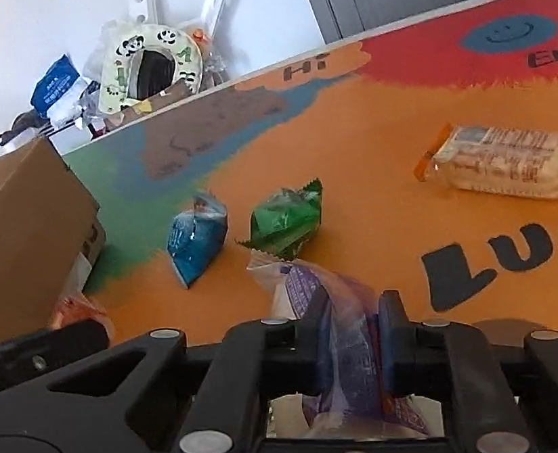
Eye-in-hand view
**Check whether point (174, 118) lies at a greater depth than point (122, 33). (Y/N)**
N

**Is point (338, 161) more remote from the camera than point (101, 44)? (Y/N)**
N

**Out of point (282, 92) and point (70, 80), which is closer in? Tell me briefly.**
Going with point (282, 92).

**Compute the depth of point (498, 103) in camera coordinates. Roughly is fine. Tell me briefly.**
Around 0.33 meters.

